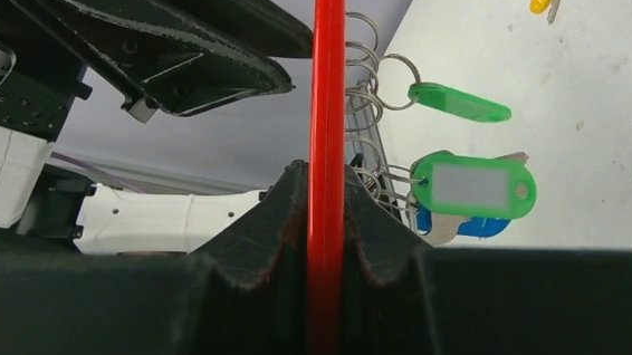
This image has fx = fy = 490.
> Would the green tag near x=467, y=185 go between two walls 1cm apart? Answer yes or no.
No
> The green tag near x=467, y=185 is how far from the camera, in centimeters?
~18.1cm
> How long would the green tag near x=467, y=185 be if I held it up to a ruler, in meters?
~0.047m
